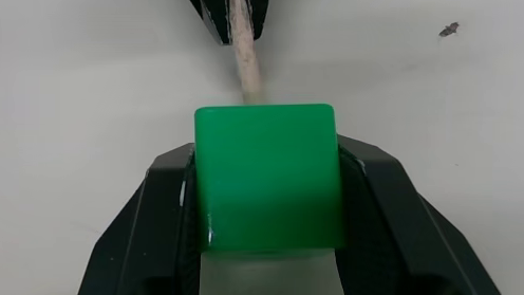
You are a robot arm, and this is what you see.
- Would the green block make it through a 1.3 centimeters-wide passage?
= No
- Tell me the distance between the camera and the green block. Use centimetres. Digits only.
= 8
